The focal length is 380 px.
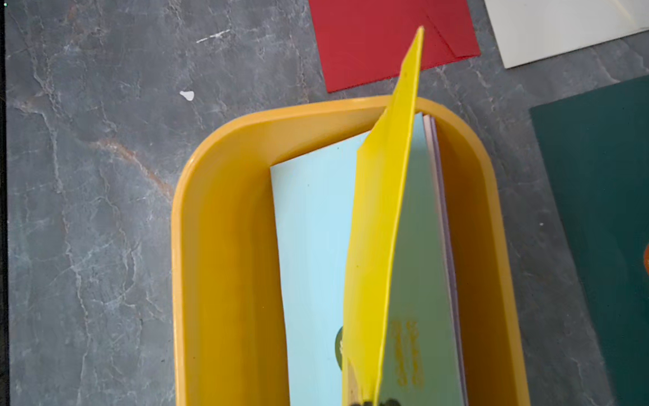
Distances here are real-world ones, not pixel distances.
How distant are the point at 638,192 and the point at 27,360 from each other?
41.6 centimetres

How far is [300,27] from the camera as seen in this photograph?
0.277 m

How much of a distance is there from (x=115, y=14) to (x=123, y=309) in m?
0.201

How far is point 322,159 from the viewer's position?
0.197 meters

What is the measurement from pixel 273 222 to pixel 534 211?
0.168 metres

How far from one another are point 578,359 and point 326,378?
0.161m

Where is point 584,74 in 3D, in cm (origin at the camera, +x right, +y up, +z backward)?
(17.8, 8.1, -23.5)

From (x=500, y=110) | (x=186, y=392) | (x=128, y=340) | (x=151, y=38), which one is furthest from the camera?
(x=151, y=38)

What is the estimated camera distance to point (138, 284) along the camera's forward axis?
27.2 cm

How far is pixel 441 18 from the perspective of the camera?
25.8 cm

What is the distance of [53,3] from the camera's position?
0.315m

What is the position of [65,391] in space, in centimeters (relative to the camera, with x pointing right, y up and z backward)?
(-16.8, -11.6, -27.1)

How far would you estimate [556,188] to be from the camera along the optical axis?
0.748 ft

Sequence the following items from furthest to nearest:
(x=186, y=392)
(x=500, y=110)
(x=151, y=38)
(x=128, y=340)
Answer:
(x=151, y=38)
(x=128, y=340)
(x=500, y=110)
(x=186, y=392)

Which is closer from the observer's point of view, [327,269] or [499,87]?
[327,269]

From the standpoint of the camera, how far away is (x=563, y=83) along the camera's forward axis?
237 millimetres

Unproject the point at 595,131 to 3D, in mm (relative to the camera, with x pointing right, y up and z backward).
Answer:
(180, 44, -228)

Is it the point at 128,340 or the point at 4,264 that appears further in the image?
the point at 4,264

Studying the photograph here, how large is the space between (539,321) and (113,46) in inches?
13.69

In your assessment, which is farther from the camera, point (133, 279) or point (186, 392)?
point (133, 279)

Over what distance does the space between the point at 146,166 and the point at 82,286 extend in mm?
87

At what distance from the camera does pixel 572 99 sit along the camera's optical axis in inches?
9.19

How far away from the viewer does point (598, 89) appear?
231 mm
